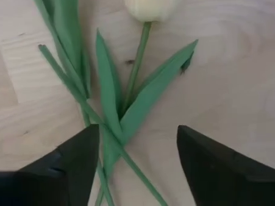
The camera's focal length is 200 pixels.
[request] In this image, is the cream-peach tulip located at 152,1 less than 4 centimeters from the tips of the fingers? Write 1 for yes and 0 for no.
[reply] 0
